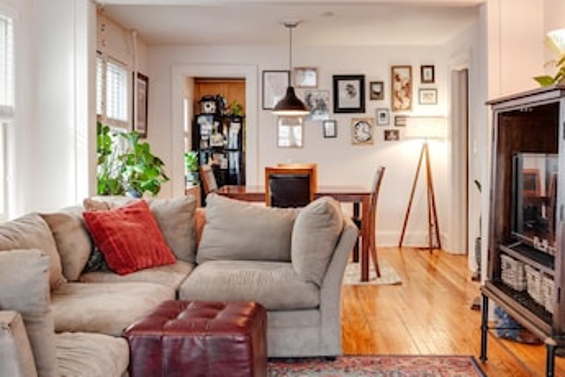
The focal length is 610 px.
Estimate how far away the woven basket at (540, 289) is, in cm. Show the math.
Endpoints: (526, 265), (552, 313)
True size ≈ 25.1 cm
Size in the image = √((552 − 526)² + (313 − 265)²) = 55 px
Depth = focal length × true size / size in the image = 610 × 25.1 / 55 = 278.4 cm
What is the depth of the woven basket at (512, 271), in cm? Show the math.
Endpoints: (502, 255), (525, 290)
True size ≈ 22.0 cm
Size in the image = √((525 − 502)² + (290 − 255)²) = 42 px
Depth = focal length × true size / size in the image = 610 × 22.0 / 42 = 319.5 cm
